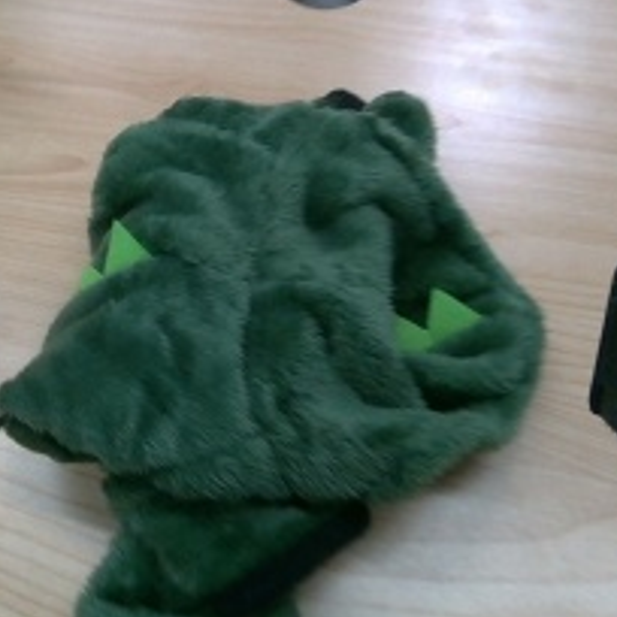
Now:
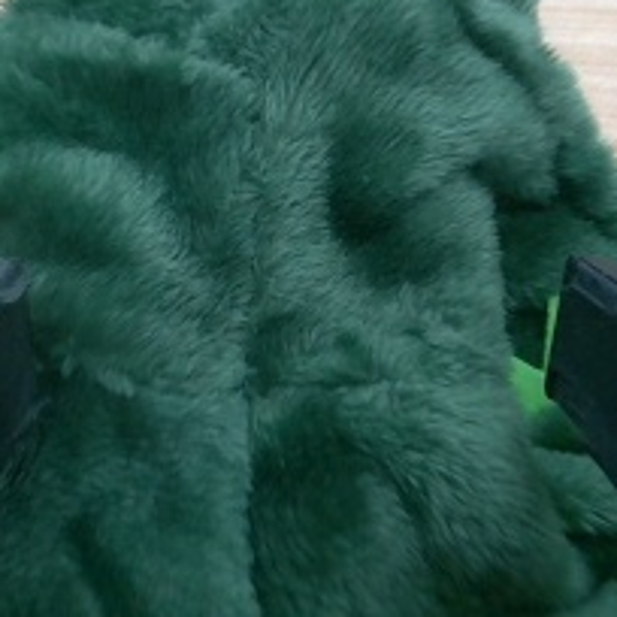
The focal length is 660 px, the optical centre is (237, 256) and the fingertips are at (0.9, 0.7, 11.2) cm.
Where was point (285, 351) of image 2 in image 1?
[272, 266]
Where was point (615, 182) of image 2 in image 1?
[467, 229]
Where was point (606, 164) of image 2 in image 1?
[460, 217]
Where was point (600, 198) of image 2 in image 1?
[460, 237]
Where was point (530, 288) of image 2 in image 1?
[421, 285]
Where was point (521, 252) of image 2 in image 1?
[416, 266]
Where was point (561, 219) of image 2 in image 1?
[440, 250]
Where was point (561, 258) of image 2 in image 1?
[439, 270]
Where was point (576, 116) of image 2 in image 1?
[437, 187]
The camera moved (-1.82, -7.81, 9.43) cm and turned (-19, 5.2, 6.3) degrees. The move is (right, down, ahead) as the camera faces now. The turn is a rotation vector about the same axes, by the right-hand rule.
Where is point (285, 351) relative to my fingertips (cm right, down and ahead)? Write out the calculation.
Match in image 1: (272, 266)
Lens distortion: small
Without the rotation = (272, 266) rotated by (19, -5.2, -6.3) degrees = (200, 39)
Disparity in y = 39 - 351 = -312 px
Pixels from centre = 39 - 256 = -217 px
Depth = (focal length · move down - pixels from centre · move ahead) / disparity = (660 · (-7.81) - (-217) · 9.43) / (-312) = (-5154.6 - (-2046.31)) / (-312) = -3108.29 / (-312) = 10.0 cm
Right of the camera = (x - centre x) · depth / focal length = (285 - 237) · 10.0 / 660 = 0.7 cm
Down from the camera = (y - centre y) · depth / focal length = (351 - 256) · 10.0 / 660 = 1.4 cm
From the fingertips = (right, down, depth) - fingertips = (0.7, 1.4, 10.0) - (0.9, 0.7, 11.2) = (-0.2, 0.7, -1.2) cm
If I closed now, would that point be between the fingertips? yes
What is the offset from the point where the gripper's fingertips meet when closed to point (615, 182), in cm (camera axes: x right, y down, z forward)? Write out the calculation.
Match in image 1: (467, 229)
Lens distortion: small
Without the rotation = (467, 229) rotated by (19, -5.2, -6.3) degrees = (399, -22)
Disparity in x = 399 - 615 = -216 px
Pixels from centre = 399 - 237 = 162 px
Depth = (focal length · move right - pixels from centre · move ahead) / disparity = (660 · (-1.82) - 162 · 9.43) / (-216) = (-1201.2 - 1527.66) / (-216) = -2728.86 / (-216) = 12.6 cm
Right of the camera = (x - centre x) · depth / focal length = (615 - 237) · 12.6 / 660 = 7.2 cm
Down from the camera = (y - centre y) · depth / focal length = (182 - 256) · 12.6 / 660 = -1.4 cm
From the fingertips = (right, down, depth) - fingertips = (7.2, -1.4, 12.6) - (0.9, 0.7, 11.2) = (6.3, -2.1, 1.4) cm
If I closed now, would that point be between the fingertips? no
